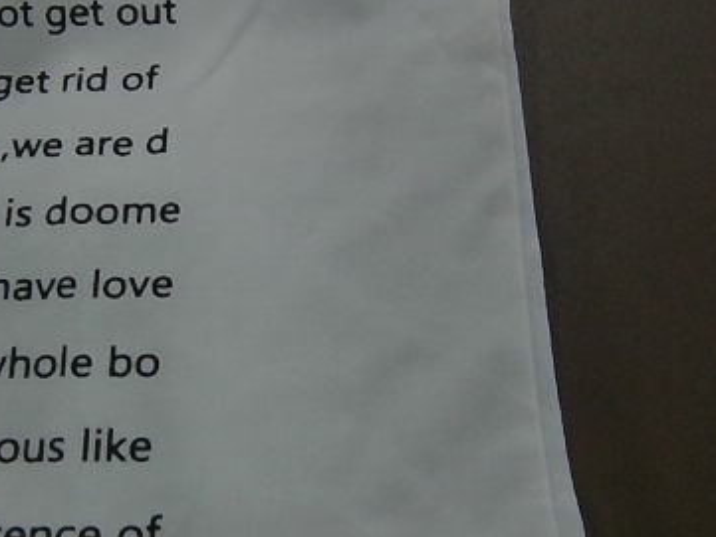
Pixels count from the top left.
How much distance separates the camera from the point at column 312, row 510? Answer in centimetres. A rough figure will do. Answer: ~23 cm
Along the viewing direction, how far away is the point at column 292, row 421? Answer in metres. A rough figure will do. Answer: ~0.24 m
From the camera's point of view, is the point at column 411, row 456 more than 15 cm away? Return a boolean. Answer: True
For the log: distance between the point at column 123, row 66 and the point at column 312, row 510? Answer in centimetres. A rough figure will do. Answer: ~14 cm
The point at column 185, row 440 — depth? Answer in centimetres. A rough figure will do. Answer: ~24 cm
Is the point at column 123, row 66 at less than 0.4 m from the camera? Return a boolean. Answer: True
